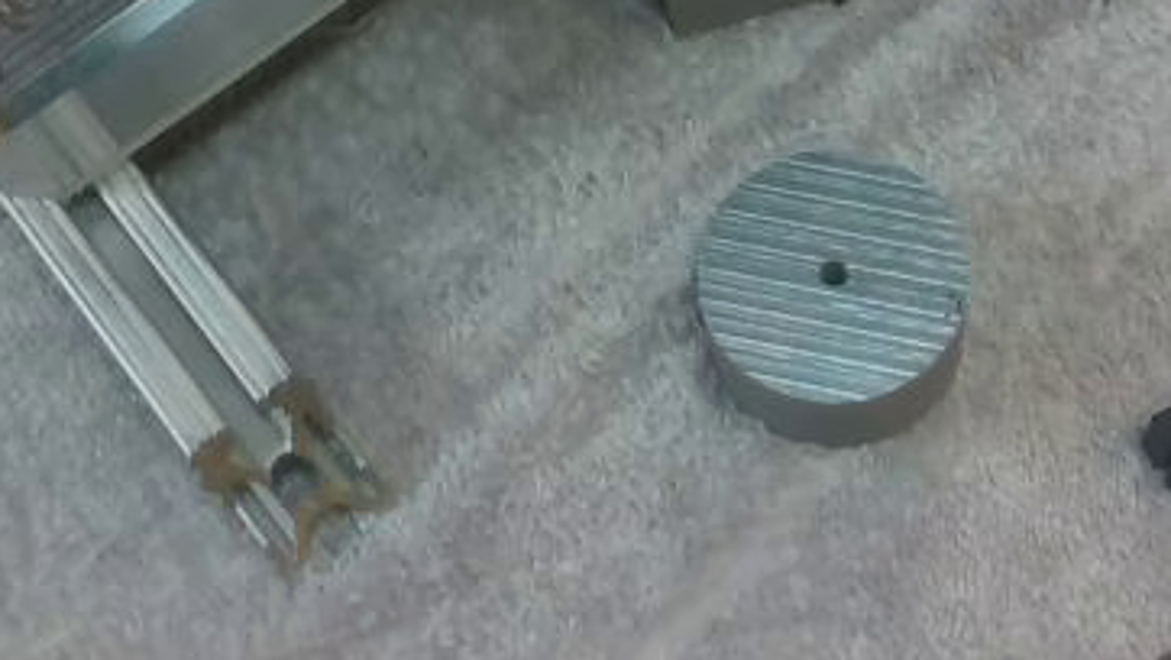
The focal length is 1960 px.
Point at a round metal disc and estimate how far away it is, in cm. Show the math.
Pixel: (836, 260)
Endpoints: (801, 437), (856, 164)
Size in the image = √((856 − 801)² + (437 − 164)²) = 278 px
Physical size ≈ 5.1 cm
Distance = focal length × physical size / size in the image = 1960 × 5.1 / 278 = 36.0 cm
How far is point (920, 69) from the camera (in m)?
0.399
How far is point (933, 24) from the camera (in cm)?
40.3
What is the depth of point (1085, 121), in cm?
39.3
